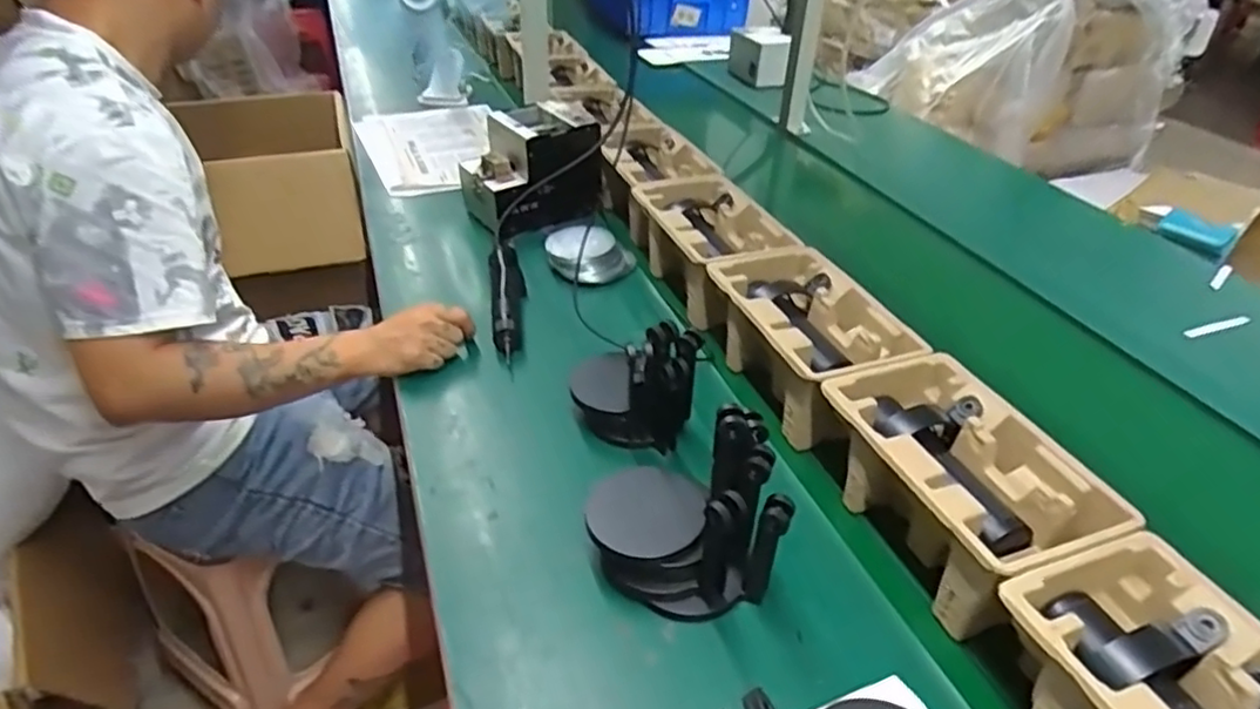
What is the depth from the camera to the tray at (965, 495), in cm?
62.9
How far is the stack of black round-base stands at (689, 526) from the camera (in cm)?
56.9
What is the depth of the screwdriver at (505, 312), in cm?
91.2
